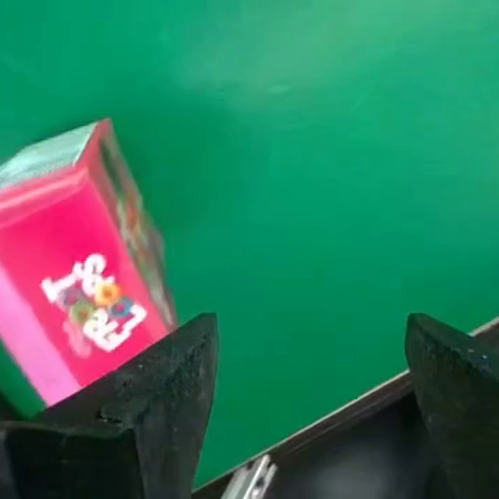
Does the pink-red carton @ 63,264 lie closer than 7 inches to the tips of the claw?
Yes.
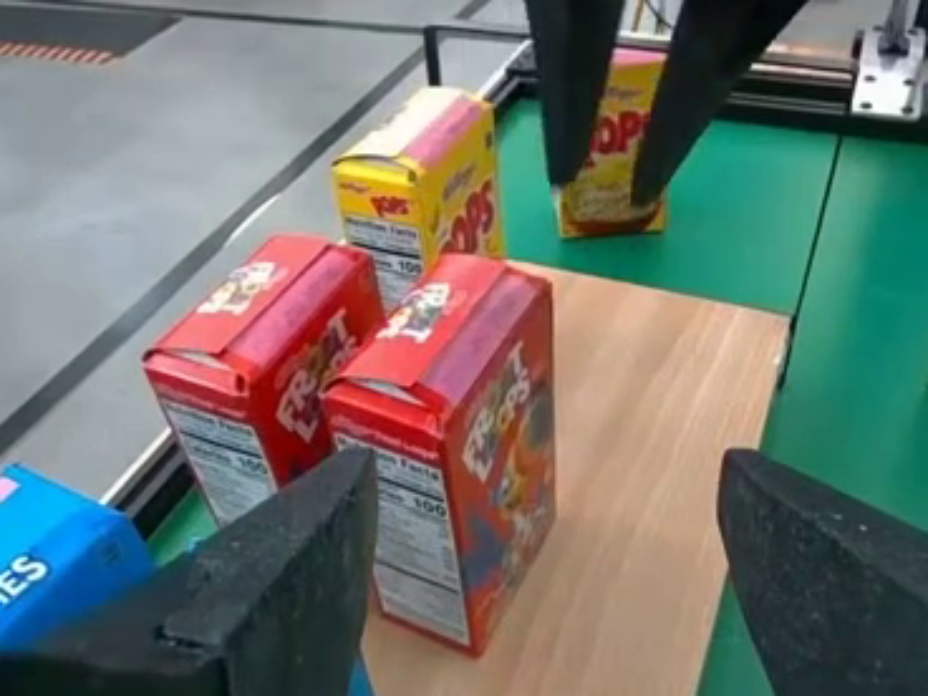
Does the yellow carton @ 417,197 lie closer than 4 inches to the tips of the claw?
No.
